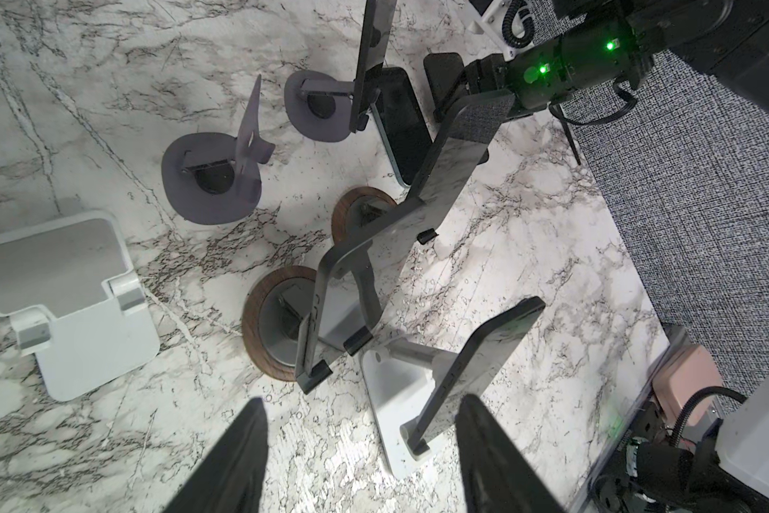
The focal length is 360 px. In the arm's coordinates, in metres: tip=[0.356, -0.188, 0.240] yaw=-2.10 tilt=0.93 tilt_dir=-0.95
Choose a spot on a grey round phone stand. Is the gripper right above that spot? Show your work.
Grey round phone stand: pixel (209, 161)
Going straight down, the gripper lands at: (214, 378)
Error right in the picture ~ -0.031 m
Error up in the picture ~ 0.154 m
Picture right, in the arm's axes = (cos(yaw), sin(yaw)) = (cos(-2.10), sin(-2.10)) = (-0.505, -0.863)
Picture up, in the arm's axes = (-sin(yaw), cos(yaw)) = (0.863, -0.505)
Move = error right * picture right + error up * picture up = -0.031 * (-0.505, -0.863) + 0.154 * (0.863, -0.505) = (0.149, -0.051) m
Goal = tip + move = (0.356, -0.188) + (0.149, -0.051) = (0.505, -0.239) m
Length of the move = sqrt(0.149**2 + (-0.051)**2) = 0.157 m
Lined up (within 0.02 m)? 0.157 >= 0.02, so no
